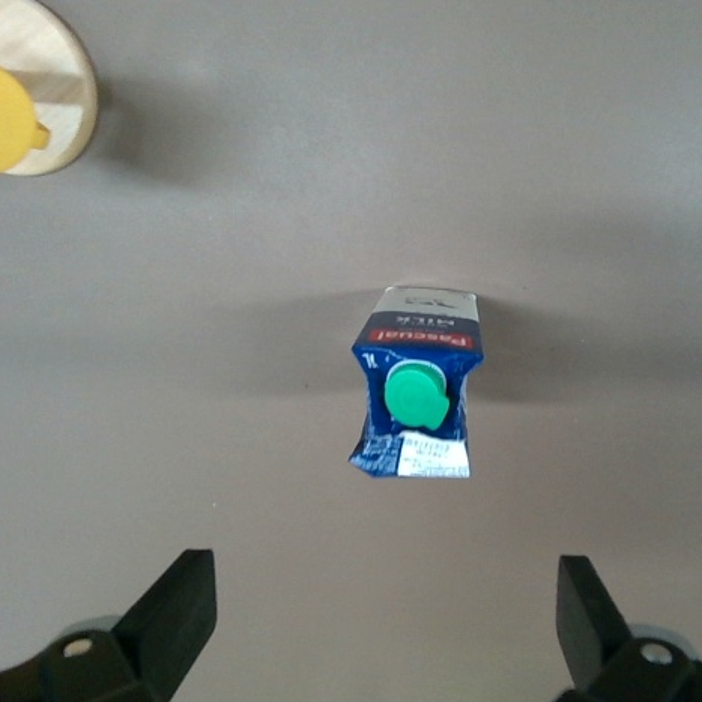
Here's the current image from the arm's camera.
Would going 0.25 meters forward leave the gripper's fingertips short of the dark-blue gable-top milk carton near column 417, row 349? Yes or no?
No
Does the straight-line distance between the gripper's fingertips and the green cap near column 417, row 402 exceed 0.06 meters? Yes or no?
Yes
